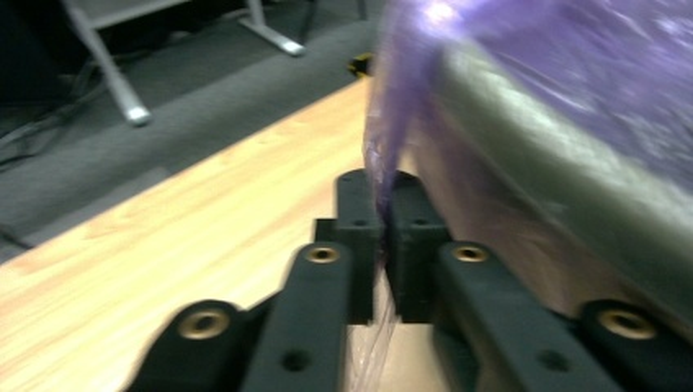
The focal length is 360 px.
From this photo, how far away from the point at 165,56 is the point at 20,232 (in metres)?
1.037

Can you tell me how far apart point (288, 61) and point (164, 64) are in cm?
59.6

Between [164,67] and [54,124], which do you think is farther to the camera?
[164,67]

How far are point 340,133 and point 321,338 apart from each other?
0.315 m

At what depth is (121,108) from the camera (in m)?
1.469

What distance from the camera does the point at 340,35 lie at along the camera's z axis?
1.833 meters

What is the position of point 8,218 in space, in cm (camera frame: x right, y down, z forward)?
(-107.6, 6.9, 112.3)

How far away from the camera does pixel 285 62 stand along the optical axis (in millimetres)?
1671

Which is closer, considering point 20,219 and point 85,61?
point 20,219

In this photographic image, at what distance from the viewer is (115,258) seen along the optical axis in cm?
26.8

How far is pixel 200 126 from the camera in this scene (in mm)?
1390

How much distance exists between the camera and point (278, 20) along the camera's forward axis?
1.949m

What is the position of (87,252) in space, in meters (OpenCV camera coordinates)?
(-0.201, 0.043, 0.272)

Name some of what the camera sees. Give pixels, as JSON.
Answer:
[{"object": "film", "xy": [380, 154]}, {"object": "bin wall", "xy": [572, 188]}]

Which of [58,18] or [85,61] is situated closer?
[58,18]

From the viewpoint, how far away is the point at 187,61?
170.1 centimetres

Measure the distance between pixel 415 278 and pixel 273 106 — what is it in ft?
4.814

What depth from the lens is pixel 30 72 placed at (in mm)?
1197
